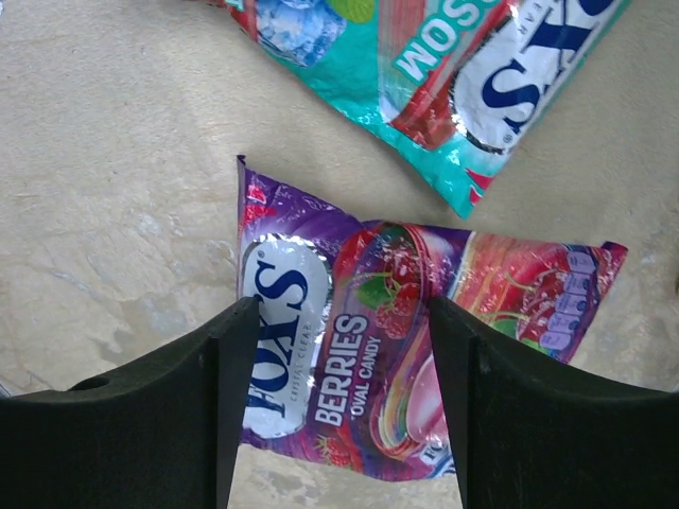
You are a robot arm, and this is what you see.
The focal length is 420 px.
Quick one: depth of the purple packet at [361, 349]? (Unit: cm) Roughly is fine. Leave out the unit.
16
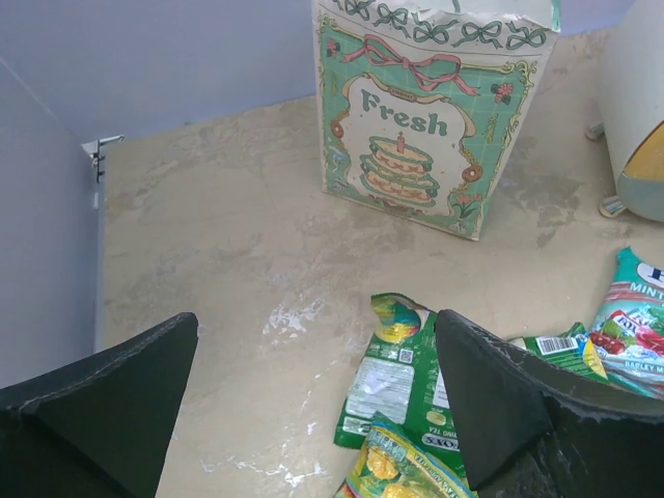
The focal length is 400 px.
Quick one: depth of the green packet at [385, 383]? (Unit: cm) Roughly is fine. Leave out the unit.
39
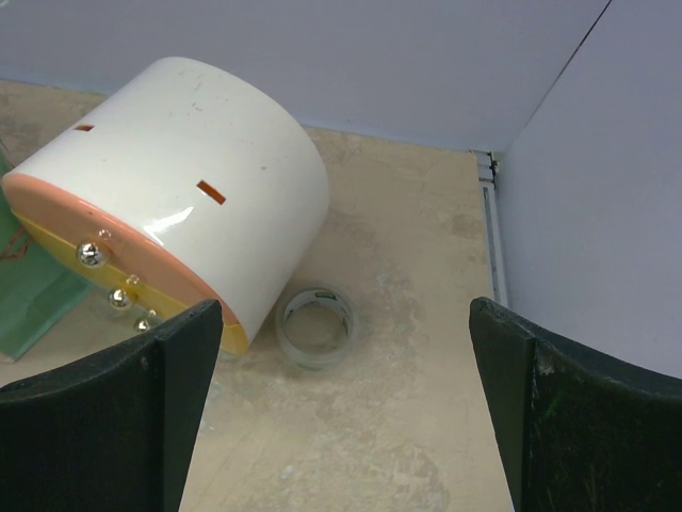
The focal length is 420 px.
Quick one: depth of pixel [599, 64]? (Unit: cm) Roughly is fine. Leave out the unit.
50
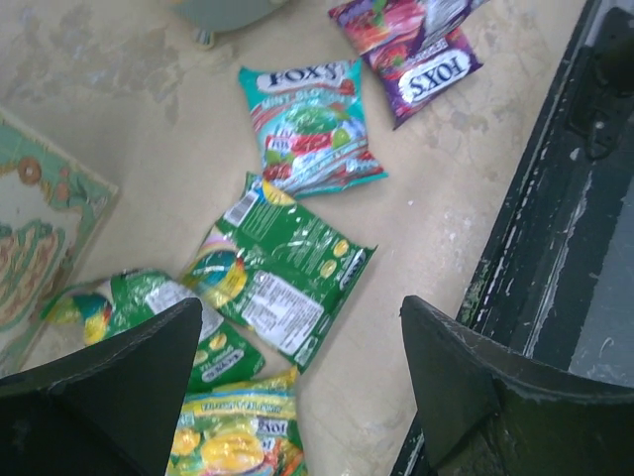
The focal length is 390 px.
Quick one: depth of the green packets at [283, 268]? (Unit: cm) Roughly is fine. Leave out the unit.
36
